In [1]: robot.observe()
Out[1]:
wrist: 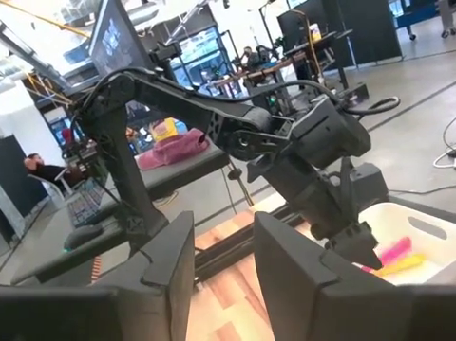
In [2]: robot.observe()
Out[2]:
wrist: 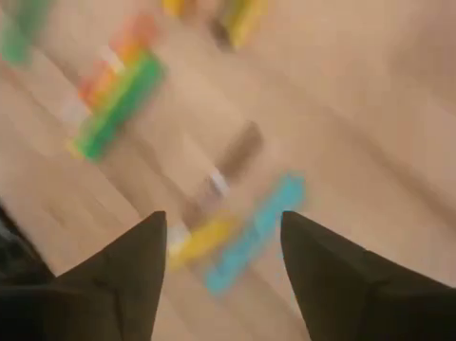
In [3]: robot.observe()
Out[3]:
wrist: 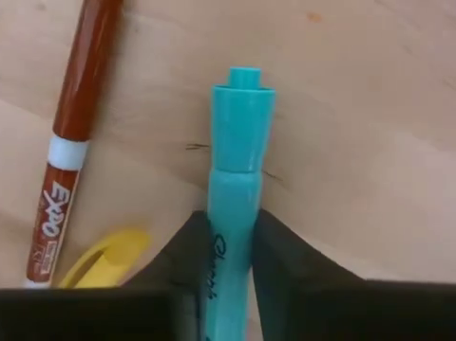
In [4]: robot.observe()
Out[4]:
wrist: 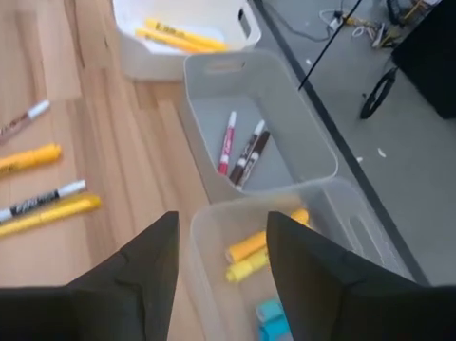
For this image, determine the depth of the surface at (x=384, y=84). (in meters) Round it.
1.7
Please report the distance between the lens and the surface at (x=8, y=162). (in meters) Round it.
0.3
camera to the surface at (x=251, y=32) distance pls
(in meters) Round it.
0.5
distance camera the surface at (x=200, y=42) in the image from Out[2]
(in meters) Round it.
0.3
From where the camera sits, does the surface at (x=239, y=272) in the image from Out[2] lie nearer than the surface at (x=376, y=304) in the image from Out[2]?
no
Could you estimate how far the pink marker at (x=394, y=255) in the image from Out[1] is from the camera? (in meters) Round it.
0.5
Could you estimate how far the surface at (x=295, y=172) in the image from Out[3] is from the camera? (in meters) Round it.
0.1
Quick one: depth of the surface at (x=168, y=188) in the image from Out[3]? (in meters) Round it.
0.1
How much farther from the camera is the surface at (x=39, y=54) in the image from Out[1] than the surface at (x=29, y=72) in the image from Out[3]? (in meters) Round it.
3.6
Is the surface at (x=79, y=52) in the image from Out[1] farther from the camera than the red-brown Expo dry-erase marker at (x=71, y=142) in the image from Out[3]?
yes
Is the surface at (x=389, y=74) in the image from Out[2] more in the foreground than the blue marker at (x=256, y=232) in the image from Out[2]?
yes
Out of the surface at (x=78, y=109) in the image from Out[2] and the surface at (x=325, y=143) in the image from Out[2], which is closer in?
surface at (x=325, y=143) in the image from Out[2]
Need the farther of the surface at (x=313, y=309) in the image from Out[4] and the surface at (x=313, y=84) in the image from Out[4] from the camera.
surface at (x=313, y=84) in the image from Out[4]
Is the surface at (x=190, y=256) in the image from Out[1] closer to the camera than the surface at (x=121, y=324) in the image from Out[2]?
no
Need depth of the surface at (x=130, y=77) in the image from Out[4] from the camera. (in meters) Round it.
0.4
